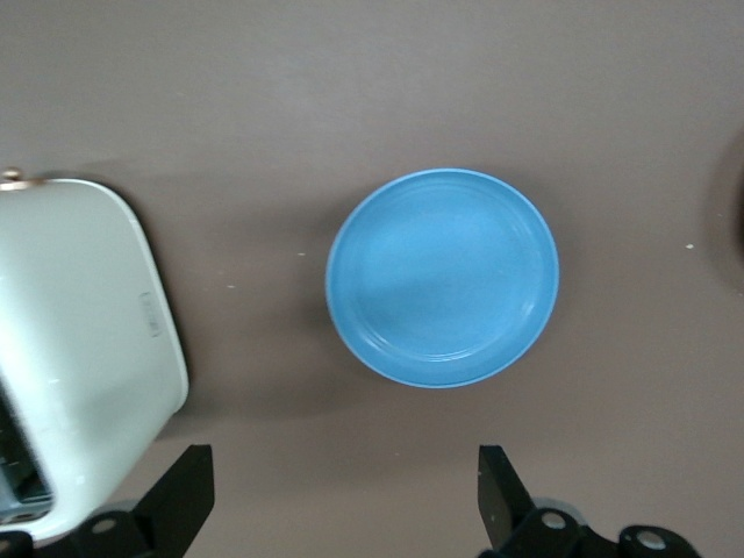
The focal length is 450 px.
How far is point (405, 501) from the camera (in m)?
0.490
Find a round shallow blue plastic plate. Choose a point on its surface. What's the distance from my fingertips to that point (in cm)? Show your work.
Where the fingertips would meet: pixel (347, 454), depth ≈ 16.4 cm
Round shallow blue plastic plate: pixel (443, 270), depth ≈ 40.1 cm
Forward = object depth − fingertip depth = 40.1 − 16.4 = 23.7 cm
Right of the fingertips ≈ 7.1 cm
Down from the fingertips ≈ -7.4 cm
Distance = √(forward² + right² + down²) = √(23.7² + 7.1² + (-7.4)²) = 25.8 cm
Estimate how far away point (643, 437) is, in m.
0.467
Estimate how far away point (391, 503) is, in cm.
49.1
